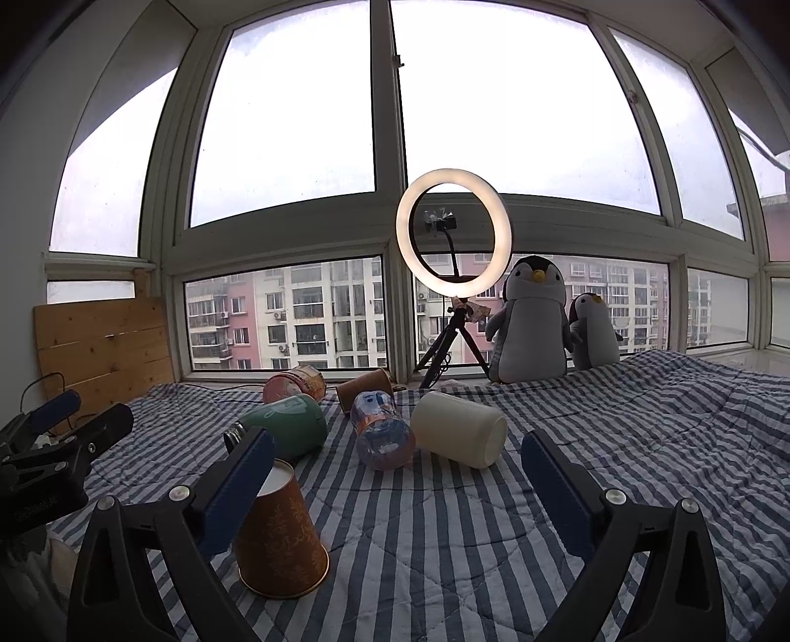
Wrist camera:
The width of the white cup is 2.7 in.
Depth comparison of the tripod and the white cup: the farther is the tripod.
